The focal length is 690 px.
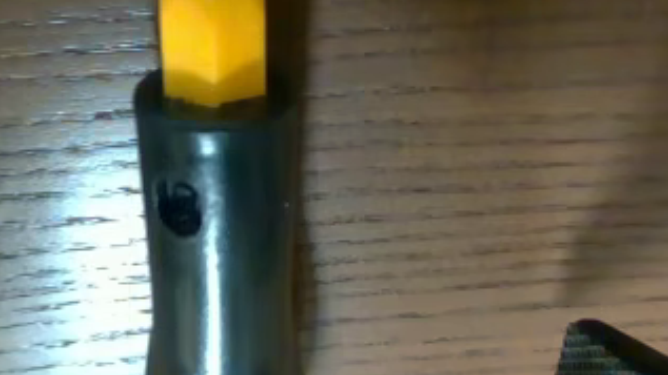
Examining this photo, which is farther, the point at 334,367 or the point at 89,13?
the point at 334,367

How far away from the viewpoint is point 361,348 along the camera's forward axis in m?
0.113

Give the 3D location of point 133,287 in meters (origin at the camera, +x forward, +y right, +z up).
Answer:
(0.101, -0.030, -0.015)

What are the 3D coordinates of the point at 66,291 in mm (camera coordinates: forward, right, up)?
(100, -40, -16)

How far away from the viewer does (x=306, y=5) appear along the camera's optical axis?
3.13 inches

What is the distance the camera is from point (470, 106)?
0.091 metres

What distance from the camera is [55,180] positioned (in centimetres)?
8.9

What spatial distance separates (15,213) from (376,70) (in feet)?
0.174

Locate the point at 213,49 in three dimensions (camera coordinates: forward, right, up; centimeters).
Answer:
(6.7, -1.2, 1.4)

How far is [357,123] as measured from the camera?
9.0 cm

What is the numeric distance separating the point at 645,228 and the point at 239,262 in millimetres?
62

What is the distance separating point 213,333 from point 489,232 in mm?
43

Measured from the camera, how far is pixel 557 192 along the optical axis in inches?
3.95

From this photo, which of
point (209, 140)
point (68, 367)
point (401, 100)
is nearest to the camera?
point (209, 140)

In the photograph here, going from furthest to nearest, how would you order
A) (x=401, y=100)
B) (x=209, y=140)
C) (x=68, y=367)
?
(x=68, y=367) → (x=401, y=100) → (x=209, y=140)

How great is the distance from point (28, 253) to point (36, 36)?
34 mm

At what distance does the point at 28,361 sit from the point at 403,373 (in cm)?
6.1

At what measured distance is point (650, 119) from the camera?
95 mm

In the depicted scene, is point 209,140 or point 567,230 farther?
point 567,230

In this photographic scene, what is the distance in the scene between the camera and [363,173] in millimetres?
94

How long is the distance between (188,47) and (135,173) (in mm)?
28

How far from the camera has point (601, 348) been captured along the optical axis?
91mm

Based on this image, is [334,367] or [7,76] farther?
[334,367]
